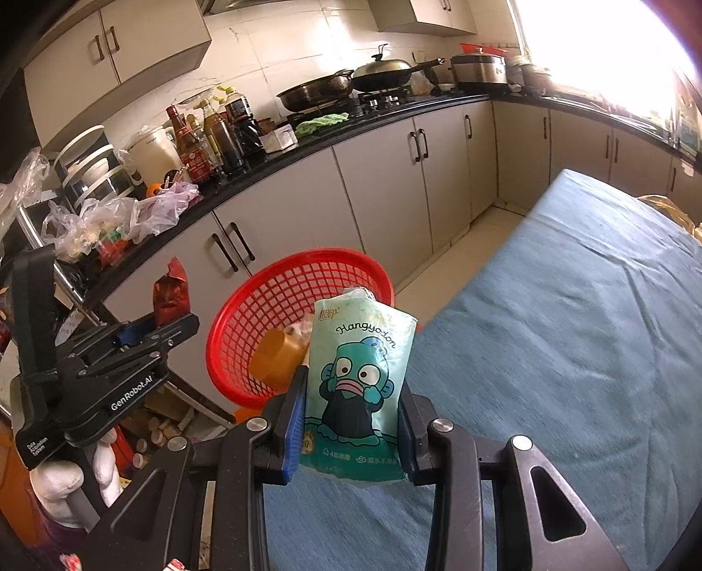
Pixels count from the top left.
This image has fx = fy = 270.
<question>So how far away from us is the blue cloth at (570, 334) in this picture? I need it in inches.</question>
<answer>Around 6.4 inches</answer>
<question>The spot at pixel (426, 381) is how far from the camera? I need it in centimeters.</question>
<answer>Around 18.0 centimeters</answer>
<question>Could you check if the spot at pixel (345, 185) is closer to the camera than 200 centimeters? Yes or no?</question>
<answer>Yes</answer>
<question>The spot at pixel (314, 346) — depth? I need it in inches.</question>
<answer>Around 4.4 inches</answer>
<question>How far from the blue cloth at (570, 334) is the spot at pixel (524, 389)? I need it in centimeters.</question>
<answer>Around 7.0 centimeters</answer>
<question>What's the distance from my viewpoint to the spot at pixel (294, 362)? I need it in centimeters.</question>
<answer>Around 28.7 centimeters</answer>
